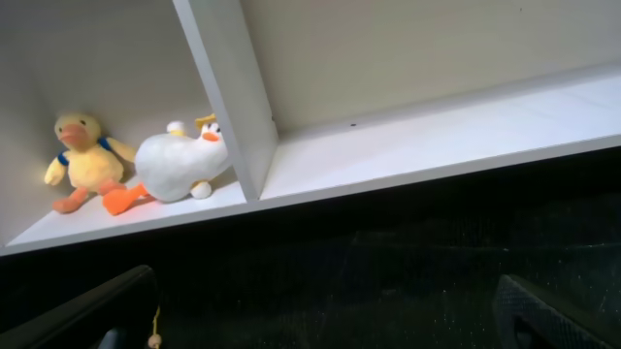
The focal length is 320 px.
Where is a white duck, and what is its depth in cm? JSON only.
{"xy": [179, 166], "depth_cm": 33.4}
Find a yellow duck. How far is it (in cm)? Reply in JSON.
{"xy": [83, 159], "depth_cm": 41.8}
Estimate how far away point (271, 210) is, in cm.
37.2
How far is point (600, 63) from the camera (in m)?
0.457
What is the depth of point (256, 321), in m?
0.304
